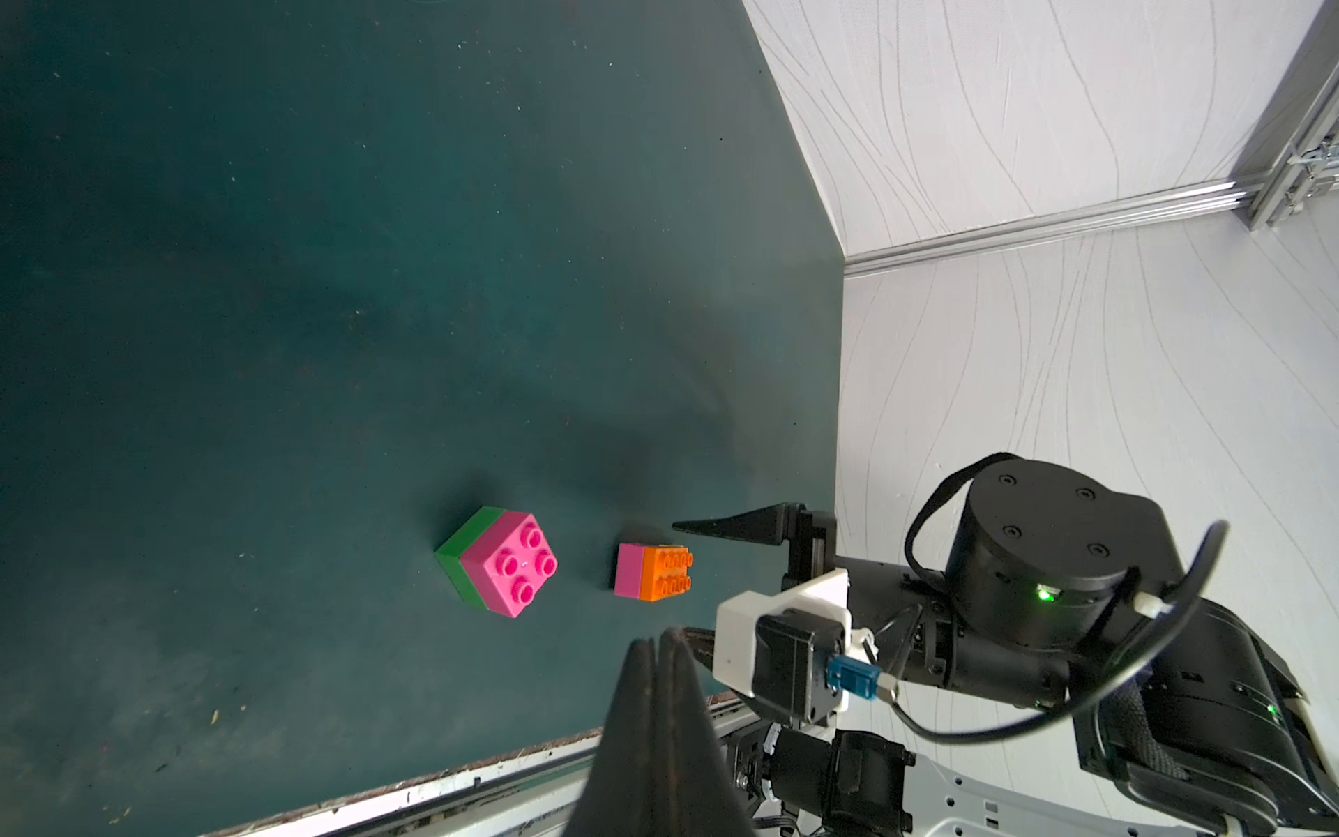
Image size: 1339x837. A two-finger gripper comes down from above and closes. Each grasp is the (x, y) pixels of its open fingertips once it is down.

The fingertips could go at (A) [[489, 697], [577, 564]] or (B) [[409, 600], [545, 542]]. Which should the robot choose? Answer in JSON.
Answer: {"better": "B", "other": "misses"}

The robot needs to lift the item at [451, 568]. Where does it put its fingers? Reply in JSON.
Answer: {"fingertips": [[426, 628], [535, 497]]}

